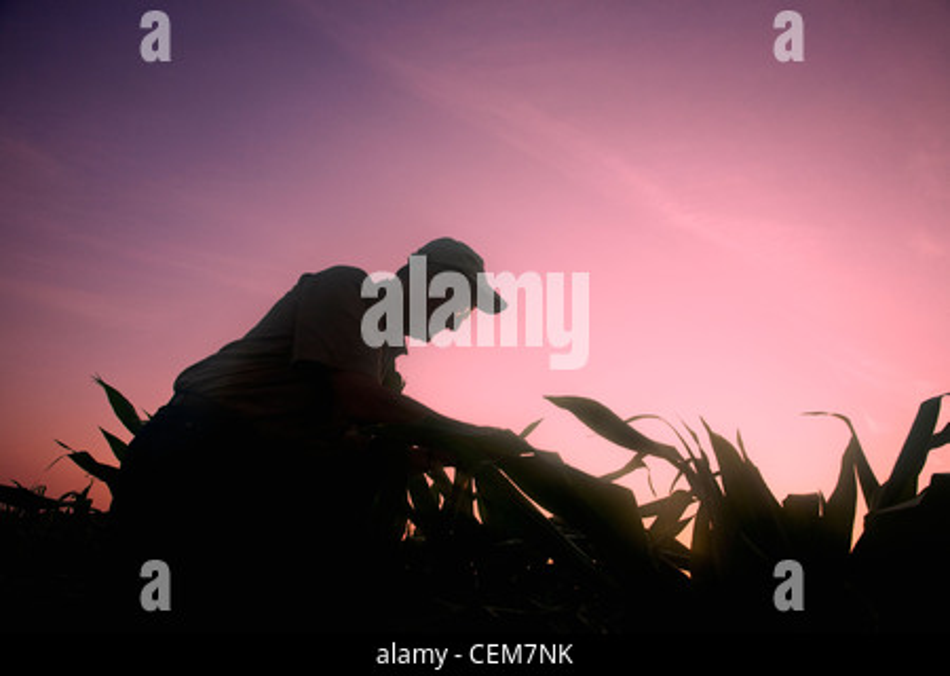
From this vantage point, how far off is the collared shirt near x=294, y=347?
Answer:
It's about 1.55 m away.
